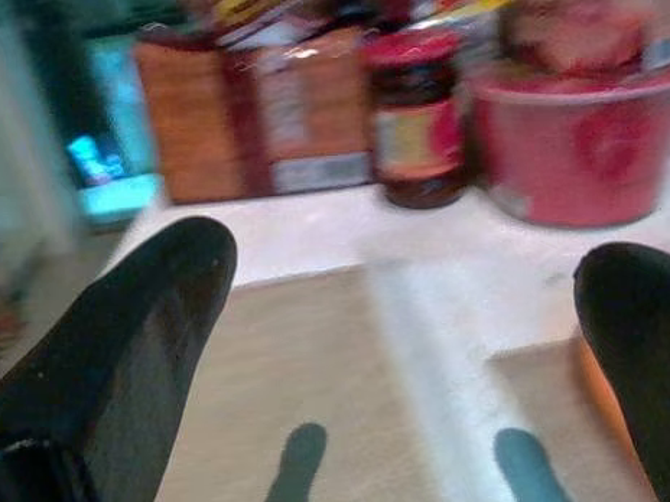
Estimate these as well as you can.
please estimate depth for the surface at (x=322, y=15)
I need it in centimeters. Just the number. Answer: 38.0
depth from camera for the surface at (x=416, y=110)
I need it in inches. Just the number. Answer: 13.9
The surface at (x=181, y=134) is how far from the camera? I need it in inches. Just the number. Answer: 16.3
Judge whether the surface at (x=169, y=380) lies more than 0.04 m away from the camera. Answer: Yes.
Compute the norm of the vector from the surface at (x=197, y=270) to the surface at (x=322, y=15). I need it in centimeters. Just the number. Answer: 33.0
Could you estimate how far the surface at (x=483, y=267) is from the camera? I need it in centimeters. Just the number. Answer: 31.4
